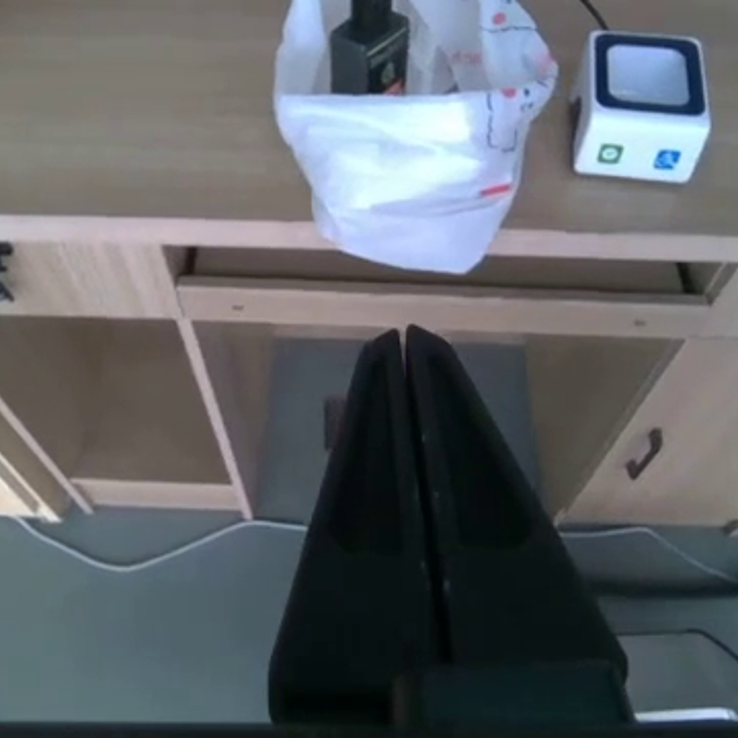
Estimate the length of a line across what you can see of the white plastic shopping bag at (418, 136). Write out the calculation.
True span ≈ 18.4 cm
Endpoints: (283, 136), (525, 136)
Span in the image = 525 - 283 = 242 px
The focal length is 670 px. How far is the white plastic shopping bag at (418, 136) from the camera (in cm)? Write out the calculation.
Depth = focal length * true span / span in the image = 670 * 18.4 / 242 = 50.9 cm
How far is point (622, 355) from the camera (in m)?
0.830
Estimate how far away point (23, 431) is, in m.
0.920
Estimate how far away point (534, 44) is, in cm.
53.7
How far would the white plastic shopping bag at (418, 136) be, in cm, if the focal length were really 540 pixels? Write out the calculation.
Depth = focal length * true span / span in the image = 540 * 18.4 / 242 = 41.1 cm
